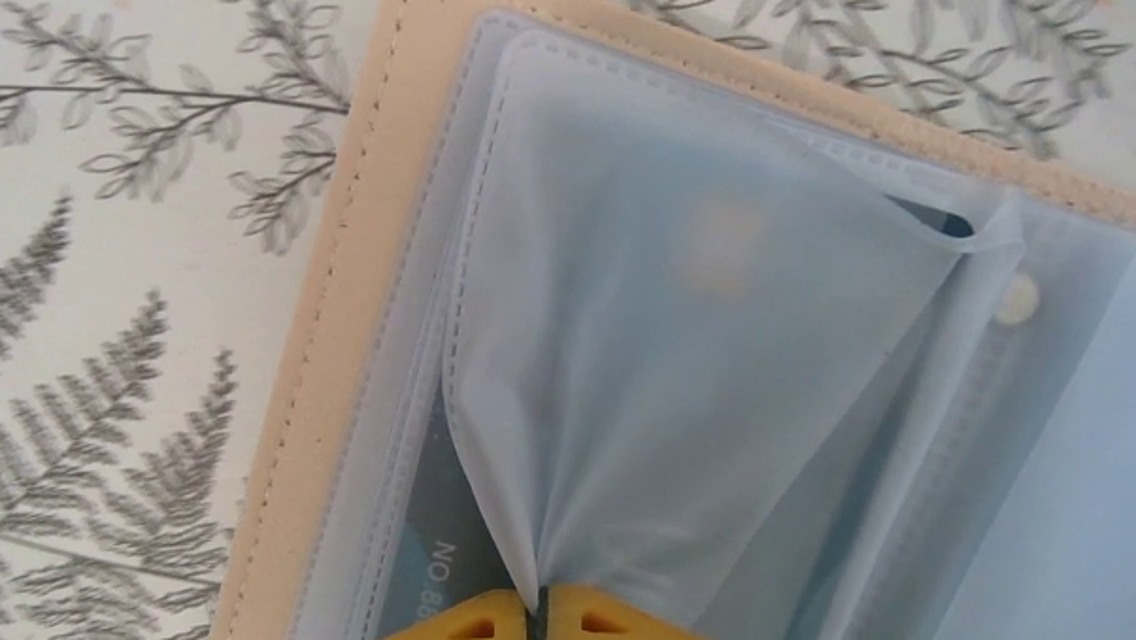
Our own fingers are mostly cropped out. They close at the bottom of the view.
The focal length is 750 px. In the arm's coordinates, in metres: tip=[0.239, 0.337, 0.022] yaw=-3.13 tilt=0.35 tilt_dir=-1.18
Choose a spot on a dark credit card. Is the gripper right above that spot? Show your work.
Dark credit card: pixel (423, 569)
Spot straight below the gripper: (548, 593)
Offset right in the image ≈ -0.017 m
Offset up in the image ≈ 0.003 m
Image right, in the arm's axes = (cos(yaw), sin(yaw)) = (cos(-3.13), sin(-3.13)) = (-1.000, -0.012)
Image up, in the arm's axes = (-sin(yaw), cos(yaw)) = (0.012, -1.000)
Move = offset right * image right + offset up * image up = -0.017 * (-1.000, -0.012) + 0.003 * (0.012, -1.000) = (0.017, -0.003) m
Goal = tip + move = (0.239, 0.337) + (0.017, -0.003) = (0.256, 0.334) m
Distance to move = sqrt(0.017^2 + (-0.003)^2) = 0.017 m
Lined up (within 0.02 m)? 0.017 < 0.02, so yes
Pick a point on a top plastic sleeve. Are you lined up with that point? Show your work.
Top plastic sleeve: pixel (684, 340)
Spot straight below the gripper: (548, 593)
Offset right in the image ≈ 0.018 m
Offset up in the image ≈ 0.036 m
Image right, in the arm's axes = (cos(yaw), sin(yaw)) = (cos(-3.13), sin(-3.13)) = (-1.000, -0.012)
Image up, in the arm's axes = (-sin(yaw), cos(yaw)) = (0.012, -1.000)
Move = offset right * image right + offset up * image up = 0.018 * (-1.000, -0.012) + 0.036 * (0.012, -1.000) = (-0.018, -0.036) m
Goal = tip + move = (0.239, 0.337) + (-0.018, -0.036) = (0.221, 0.301) m
Distance to move = sqrt((-0.018)^2 + (-0.036)^2) = 0.040 m
Lined up (within 0.02 m)? 0.040 >= 0.02, so no
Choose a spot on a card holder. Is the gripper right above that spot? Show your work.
Card holder: pixel (334, 340)
Spot straight below the gripper: (548, 593)
Offset right in the image ≈ -0.029 m
Offset up in the image ≈ 0.035 m
Image right, in the arm's axes = (cos(yaw), sin(yaw)) = (cos(-3.13), sin(-3.13)) = (-1.000, -0.012)
Image up, in the arm's axes = (-sin(yaw), cos(yaw)) = (0.012, -1.000)
Move = offset right * image right + offset up * image up = -0.029 * (-1.000, -0.012) + 0.035 * (0.012, -1.000) = (0.029, -0.035) m
Goal = tip + move = (0.239, 0.337) + (0.029, -0.035) = (0.268, 0.302) m
Distance to move = sqrt(0.029^2 + (-0.035)^2) = 0.045 m
Lined up (within 0.02 m)? 0.045 >= 0.02, so no
